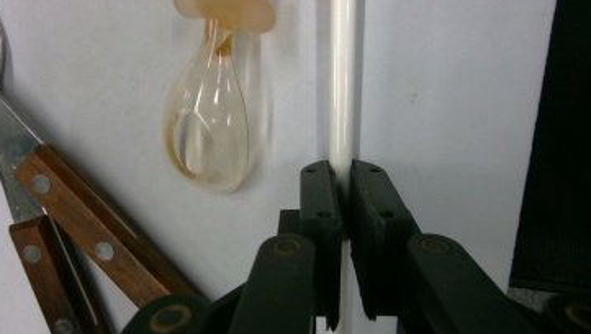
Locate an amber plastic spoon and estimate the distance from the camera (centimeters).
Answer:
(208,125), 10.8 centimeters

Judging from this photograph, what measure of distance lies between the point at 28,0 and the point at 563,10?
0.696 ft

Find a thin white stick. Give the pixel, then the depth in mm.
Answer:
(341, 67), 102 mm

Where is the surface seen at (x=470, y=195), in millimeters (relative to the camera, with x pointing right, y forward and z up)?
(53, 105, -9)

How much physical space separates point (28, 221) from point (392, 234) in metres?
0.115

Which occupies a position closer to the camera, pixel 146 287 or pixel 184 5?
pixel 184 5

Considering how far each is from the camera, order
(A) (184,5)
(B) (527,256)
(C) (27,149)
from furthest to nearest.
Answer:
(B) (527,256) → (C) (27,149) → (A) (184,5)

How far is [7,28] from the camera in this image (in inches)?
4.48

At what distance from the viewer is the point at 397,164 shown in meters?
0.106

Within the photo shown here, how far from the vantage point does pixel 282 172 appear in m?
0.111

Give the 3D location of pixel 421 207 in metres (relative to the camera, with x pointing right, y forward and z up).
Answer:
(0.039, 0.107, -0.012)

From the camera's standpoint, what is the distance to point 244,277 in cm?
11.9

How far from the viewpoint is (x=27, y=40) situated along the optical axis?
114 mm

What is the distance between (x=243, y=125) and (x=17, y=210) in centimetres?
8.0

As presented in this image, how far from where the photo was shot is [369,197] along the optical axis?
0.078 metres

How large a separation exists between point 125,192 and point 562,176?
0.215 metres

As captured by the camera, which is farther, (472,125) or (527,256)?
(527,256)

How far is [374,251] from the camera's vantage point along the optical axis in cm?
7.0

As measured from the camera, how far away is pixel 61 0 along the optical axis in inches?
4.33
